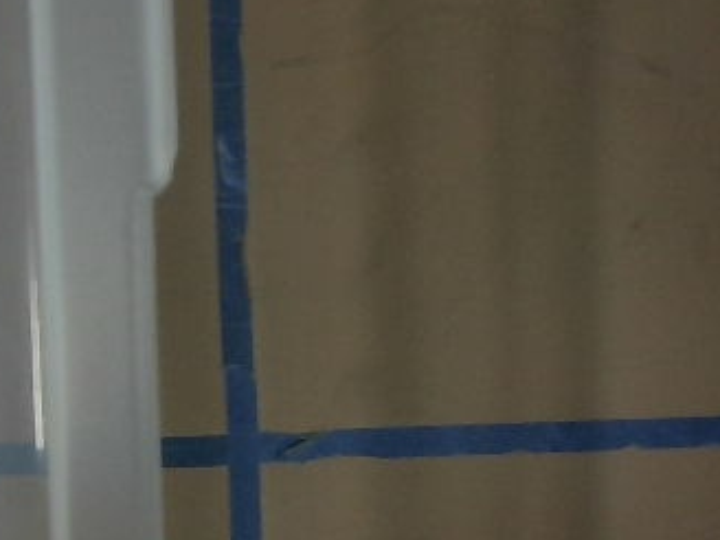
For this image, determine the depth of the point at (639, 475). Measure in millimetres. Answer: 336
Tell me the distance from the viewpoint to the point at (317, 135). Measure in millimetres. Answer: 314
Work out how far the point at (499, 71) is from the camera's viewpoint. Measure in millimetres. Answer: 315
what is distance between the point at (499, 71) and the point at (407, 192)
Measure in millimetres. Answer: 46
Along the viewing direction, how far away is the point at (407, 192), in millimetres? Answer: 318
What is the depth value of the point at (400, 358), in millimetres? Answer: 325
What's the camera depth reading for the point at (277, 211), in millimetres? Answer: 316
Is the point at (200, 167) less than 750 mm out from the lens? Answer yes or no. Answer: Yes
